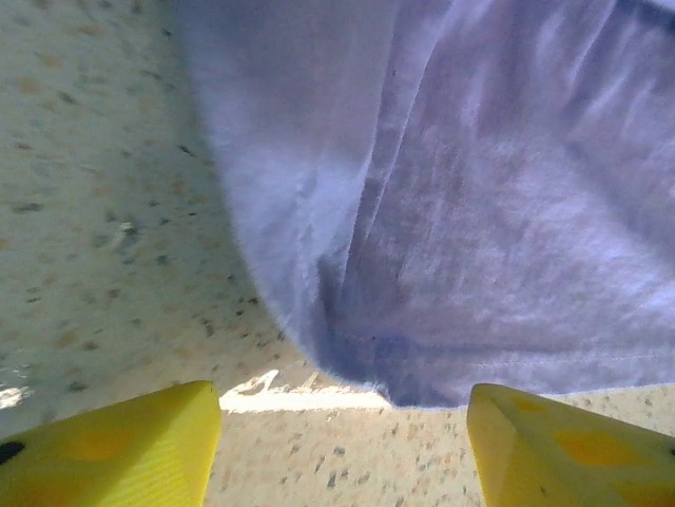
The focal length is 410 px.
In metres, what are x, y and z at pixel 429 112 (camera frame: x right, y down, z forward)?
(0.027, -0.042, 0.122)

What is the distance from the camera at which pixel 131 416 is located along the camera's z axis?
7.3 cm

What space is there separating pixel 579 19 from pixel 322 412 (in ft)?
0.502

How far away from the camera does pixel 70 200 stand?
93mm

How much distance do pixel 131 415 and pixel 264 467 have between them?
6.0 centimetres

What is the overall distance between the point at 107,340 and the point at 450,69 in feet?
0.395

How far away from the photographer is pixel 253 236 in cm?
10.9

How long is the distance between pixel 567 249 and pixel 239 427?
12.8 centimetres

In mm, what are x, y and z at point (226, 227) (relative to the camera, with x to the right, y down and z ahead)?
(-29, -7, 106)

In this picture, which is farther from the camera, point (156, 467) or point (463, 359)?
point (463, 359)

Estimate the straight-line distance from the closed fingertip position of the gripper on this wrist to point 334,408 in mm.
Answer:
36

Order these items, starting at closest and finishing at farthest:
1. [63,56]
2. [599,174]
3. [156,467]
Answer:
1. [156,467]
2. [63,56]
3. [599,174]

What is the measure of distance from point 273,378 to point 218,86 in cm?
8.0

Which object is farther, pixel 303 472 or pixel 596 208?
pixel 596 208

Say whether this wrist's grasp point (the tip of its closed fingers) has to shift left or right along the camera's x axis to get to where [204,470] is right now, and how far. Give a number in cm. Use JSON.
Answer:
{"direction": "left", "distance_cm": 2.9}

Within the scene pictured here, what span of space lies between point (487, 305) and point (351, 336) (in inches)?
2.00

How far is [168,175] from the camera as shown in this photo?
9.9cm

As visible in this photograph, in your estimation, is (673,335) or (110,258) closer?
(110,258)

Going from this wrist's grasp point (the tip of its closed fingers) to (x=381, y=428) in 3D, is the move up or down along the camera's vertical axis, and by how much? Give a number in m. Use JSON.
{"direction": "down", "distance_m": 0.023}

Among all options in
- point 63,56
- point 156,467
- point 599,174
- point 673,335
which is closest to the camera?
point 156,467

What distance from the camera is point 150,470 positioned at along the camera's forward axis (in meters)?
0.063

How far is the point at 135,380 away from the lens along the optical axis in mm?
104

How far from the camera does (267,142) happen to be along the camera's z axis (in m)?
0.106

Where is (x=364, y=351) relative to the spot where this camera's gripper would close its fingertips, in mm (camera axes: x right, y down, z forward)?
(7, -4, 33)

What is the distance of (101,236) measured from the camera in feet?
0.316

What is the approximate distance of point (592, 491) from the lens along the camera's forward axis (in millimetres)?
54

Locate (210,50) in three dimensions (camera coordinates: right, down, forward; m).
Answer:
(-0.031, -0.049, 0.098)
